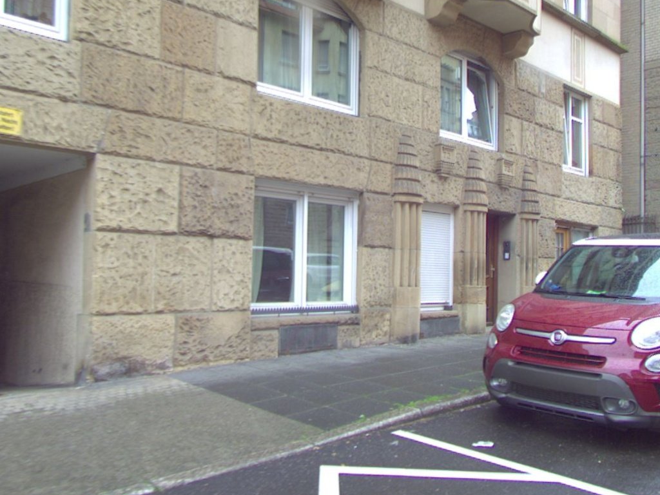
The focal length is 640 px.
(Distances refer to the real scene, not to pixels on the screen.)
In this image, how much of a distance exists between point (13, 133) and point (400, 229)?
5.69m

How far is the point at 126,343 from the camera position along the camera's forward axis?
6.61 meters

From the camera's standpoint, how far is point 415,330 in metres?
9.75

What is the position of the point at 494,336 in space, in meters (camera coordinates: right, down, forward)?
(1.49, 0.78, 5.98)

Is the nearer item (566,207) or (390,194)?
(390,194)

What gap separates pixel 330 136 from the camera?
8797 mm

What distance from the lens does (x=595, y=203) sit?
1460 cm

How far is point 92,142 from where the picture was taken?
6.36 m

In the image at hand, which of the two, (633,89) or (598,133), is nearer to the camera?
(598,133)

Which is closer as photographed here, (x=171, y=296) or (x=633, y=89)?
(x=171, y=296)

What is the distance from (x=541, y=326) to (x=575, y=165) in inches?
395

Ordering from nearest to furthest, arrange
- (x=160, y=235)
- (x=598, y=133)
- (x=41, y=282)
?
(x=160, y=235) < (x=41, y=282) < (x=598, y=133)

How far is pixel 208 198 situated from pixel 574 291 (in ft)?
13.1

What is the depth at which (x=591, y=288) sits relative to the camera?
5.98 m

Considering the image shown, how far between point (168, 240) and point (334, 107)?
10.8 ft

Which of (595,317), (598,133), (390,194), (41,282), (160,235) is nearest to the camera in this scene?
(595,317)

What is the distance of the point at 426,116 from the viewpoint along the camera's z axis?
1035 centimetres

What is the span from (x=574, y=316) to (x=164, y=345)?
4148mm

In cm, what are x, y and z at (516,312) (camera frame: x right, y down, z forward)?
(163, 55, 576)

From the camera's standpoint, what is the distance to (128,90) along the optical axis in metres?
6.64

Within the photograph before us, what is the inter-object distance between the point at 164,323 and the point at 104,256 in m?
1.01

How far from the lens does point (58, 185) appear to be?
7136 mm

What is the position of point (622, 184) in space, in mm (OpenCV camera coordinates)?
(6911, -1451, 15762)
